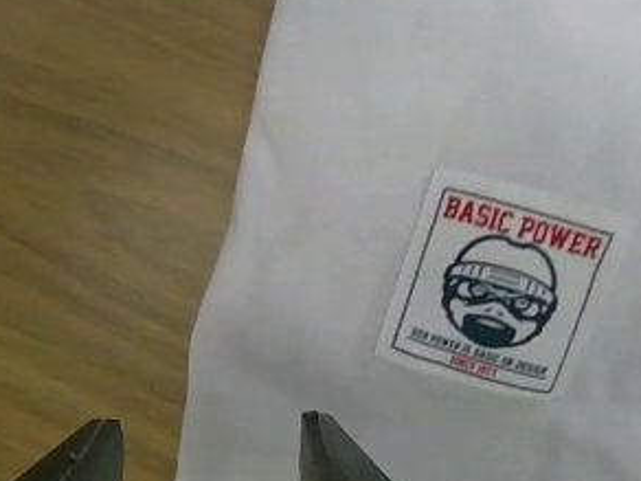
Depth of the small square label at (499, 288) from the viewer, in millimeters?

I'd say 182 mm.

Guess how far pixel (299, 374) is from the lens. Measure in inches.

Maybe 7.6 in.

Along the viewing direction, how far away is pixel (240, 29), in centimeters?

Around 18.1 cm.

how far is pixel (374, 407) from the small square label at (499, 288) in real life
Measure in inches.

Around 1.5 in.

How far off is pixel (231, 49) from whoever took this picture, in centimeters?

I'd estimate 18.2 cm.

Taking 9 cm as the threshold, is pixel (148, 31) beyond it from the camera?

Yes.

